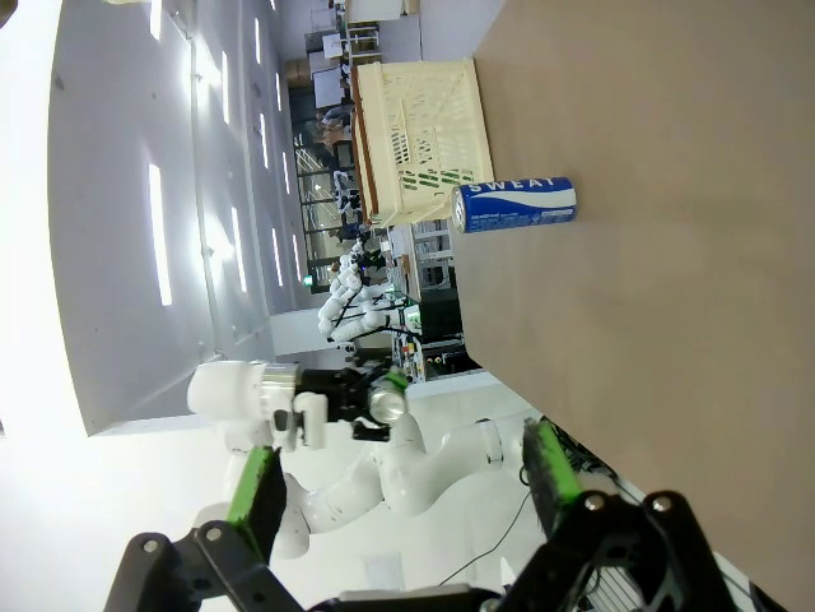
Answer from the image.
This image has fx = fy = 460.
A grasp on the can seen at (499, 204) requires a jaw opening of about 48mm.
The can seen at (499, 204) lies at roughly 457mm from the camera.
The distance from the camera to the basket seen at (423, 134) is 692mm.
